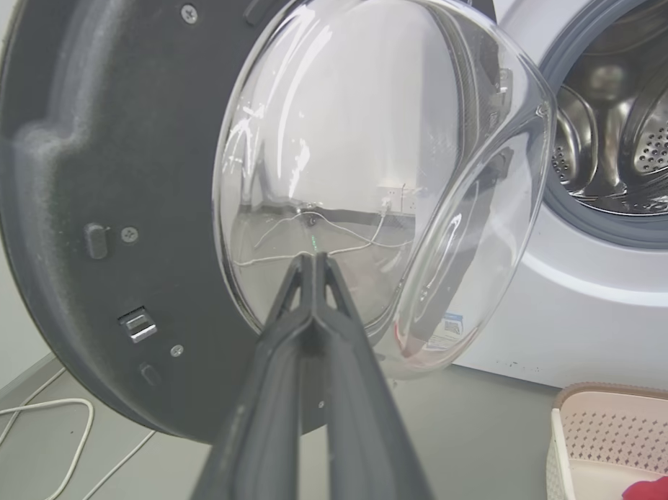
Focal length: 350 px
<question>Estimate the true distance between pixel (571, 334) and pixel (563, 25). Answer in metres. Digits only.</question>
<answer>0.441</answer>
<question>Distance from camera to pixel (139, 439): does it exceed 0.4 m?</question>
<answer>Yes.</answer>
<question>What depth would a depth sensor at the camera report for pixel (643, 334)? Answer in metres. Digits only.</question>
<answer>0.523</answer>
